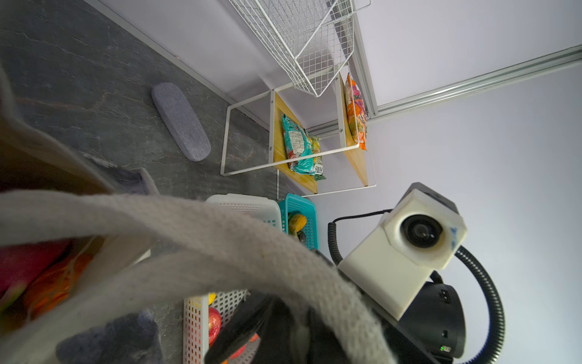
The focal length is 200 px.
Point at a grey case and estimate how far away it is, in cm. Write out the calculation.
Position in the image: (178, 115)
Edge pixels: (168, 128), (195, 113)
Span in the image = sqrt((195 - 168)**2 + (128 - 113)**2) = 31 px
Real span ~ 6.4 cm
Distance from the camera = focal length * real span / span in the image = 200 * 6.4 / 31 = 41.3 cm
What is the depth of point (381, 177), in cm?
76.2
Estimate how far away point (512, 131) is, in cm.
61.3
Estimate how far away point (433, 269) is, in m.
0.120
